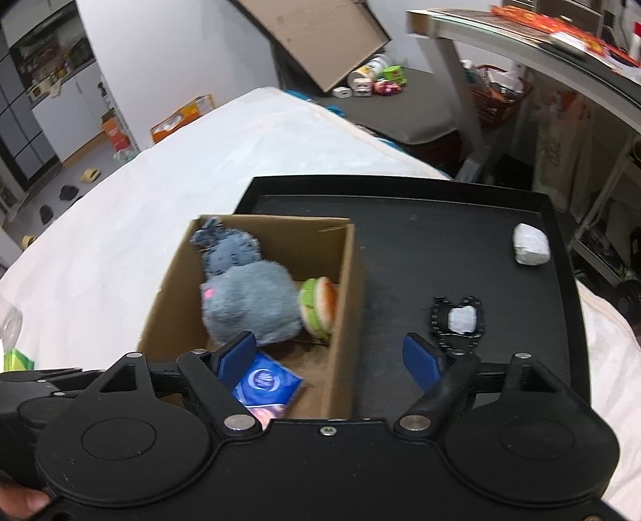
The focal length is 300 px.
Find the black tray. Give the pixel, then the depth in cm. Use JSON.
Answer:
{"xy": [421, 225], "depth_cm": 35.6}

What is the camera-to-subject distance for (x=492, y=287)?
0.30 metres

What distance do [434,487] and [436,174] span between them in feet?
1.36

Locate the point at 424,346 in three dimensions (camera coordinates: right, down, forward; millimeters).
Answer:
(37, 32, 110)

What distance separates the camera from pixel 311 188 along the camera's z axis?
40.2cm

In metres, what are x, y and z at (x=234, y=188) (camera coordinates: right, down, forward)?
(-0.151, -0.123, 0.454)

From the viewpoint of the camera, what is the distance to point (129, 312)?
33.9 cm

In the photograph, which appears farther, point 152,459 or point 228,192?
point 228,192

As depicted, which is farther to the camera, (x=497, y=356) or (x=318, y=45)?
(x=318, y=45)

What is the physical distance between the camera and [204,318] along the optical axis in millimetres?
225

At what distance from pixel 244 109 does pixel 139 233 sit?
1.288ft

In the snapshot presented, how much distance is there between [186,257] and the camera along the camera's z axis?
25.6cm

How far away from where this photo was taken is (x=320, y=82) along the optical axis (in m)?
0.66

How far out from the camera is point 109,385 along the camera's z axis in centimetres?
6.4

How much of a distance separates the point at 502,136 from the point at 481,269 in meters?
0.61

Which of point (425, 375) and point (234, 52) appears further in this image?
point (234, 52)

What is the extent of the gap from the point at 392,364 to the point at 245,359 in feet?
0.62

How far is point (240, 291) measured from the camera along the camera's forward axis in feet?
0.74
